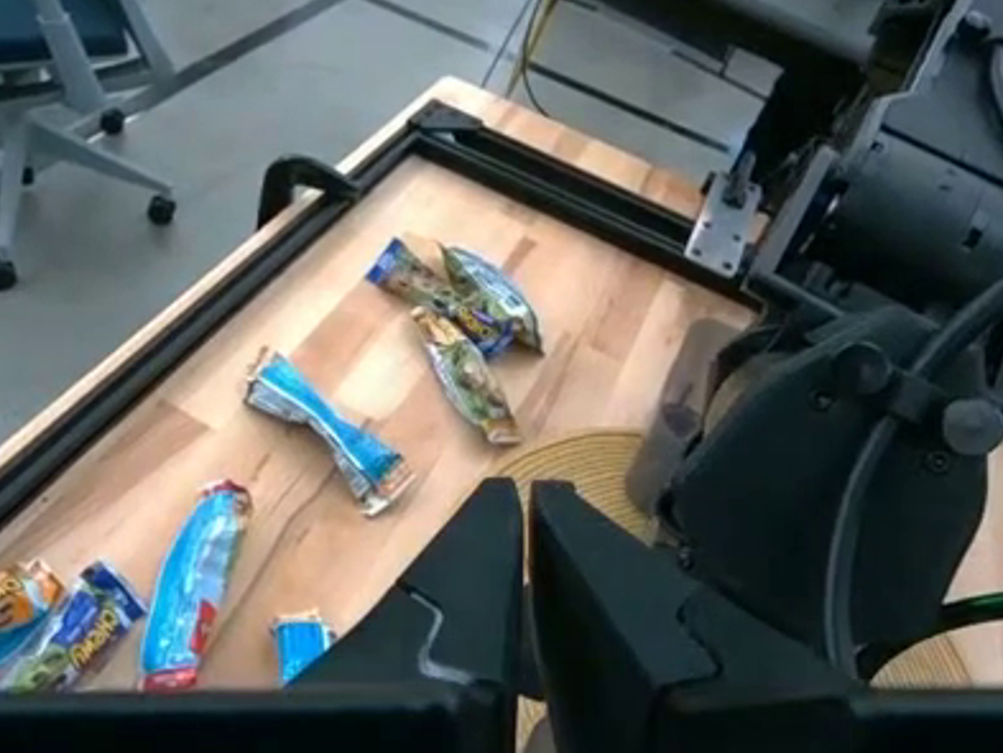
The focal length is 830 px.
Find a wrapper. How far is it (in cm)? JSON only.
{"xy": [190, 593], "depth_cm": 42.8}
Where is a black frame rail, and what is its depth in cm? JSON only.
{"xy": [445, 136], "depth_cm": 81.9}
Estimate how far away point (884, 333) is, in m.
0.189
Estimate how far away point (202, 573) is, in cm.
43.8
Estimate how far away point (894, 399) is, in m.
0.185
